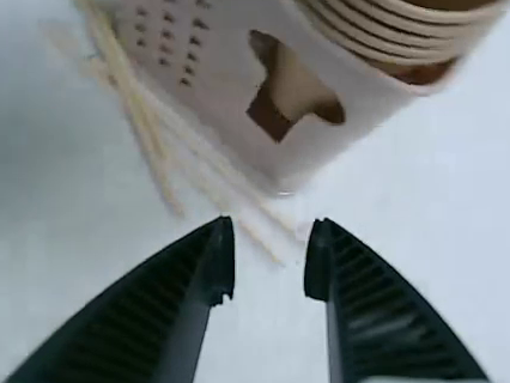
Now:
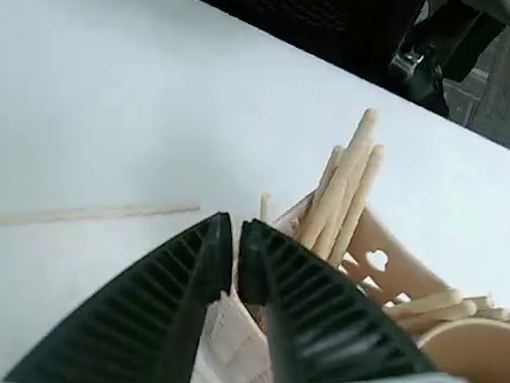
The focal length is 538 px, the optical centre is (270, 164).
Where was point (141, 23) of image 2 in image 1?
out of view
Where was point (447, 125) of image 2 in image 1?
out of view
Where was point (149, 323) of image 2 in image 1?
on the gripper
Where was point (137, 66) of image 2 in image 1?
out of view
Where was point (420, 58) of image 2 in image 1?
out of view
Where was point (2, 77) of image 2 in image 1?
out of view
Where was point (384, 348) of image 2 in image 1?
on the gripper
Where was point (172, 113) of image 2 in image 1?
out of view
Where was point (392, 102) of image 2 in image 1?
out of view
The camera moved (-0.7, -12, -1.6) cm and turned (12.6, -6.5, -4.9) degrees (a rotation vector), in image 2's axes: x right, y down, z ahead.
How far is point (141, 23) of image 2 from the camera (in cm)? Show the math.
In image 1: out of view, so can't triangulate
Estimated depth ≈ 46.3 cm
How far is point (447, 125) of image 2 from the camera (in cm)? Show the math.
In image 1: out of view, so can't triangulate
Estimated depth ≈ 46.4 cm
